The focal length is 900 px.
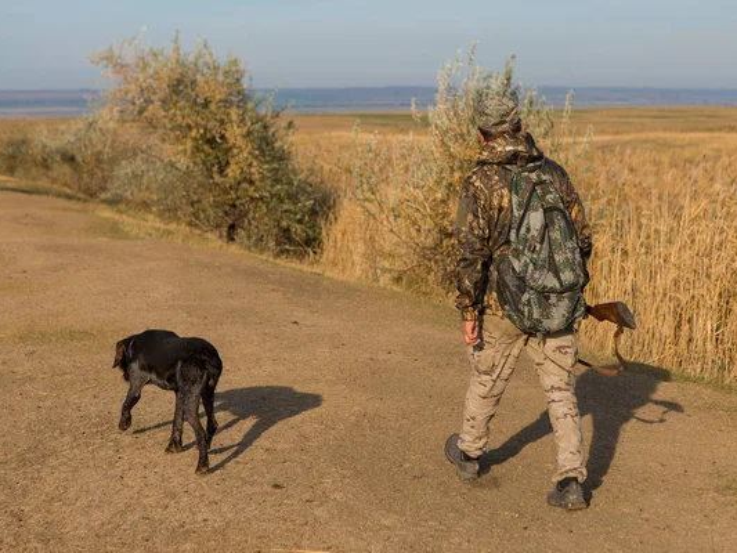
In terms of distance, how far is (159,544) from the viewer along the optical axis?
16.0 feet

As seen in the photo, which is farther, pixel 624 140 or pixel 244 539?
pixel 624 140

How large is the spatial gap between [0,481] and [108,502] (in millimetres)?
833

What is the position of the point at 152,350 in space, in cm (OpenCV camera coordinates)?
(-142, 49, 595)

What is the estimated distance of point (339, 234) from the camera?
15.0m

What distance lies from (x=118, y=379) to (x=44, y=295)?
148 inches

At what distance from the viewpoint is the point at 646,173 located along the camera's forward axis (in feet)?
57.8

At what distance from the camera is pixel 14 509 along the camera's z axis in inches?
209

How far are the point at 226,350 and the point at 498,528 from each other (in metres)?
4.42

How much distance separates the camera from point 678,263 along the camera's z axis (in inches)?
388

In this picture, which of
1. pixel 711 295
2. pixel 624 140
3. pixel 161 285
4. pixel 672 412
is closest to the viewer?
pixel 672 412

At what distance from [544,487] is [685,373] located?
13.4ft

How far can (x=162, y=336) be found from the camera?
19.8 feet

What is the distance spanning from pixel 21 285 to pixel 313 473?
7.19 metres

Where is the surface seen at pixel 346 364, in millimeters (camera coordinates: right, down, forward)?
(-207, 823, 8419)

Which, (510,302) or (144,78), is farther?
(144,78)

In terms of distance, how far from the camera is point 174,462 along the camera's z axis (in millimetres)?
5947

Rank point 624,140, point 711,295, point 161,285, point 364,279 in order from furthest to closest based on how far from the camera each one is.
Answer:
point 624,140, point 364,279, point 161,285, point 711,295

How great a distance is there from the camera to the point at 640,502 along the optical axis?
18.1ft

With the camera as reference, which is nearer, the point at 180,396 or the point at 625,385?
the point at 180,396

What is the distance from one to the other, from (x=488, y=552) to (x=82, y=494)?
2.48m

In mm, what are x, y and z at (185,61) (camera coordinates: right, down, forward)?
(-3651, -4302, 18015)

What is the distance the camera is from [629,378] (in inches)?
333
